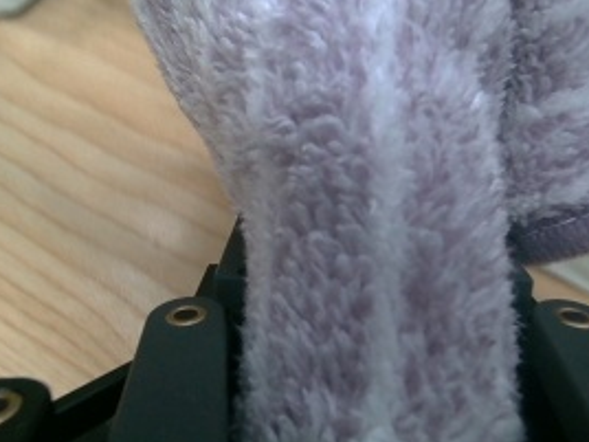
What's the distance to pixel (x=398, y=238) from the camera position?
Answer: 6 centimeters
Estimate the distance between the camera and pixel (x=420, y=271).
Answer: 6 centimeters
Pixel (x=550, y=317) is how far from the camera?
Answer: 7 centimeters
Could you figure out which of pixel (x=295, y=150) and pixel (x=49, y=300) is farther away?
Answer: pixel (x=49, y=300)
What's the camera depth reading for pixel (x=212, y=1)?
Answer: 8 centimeters
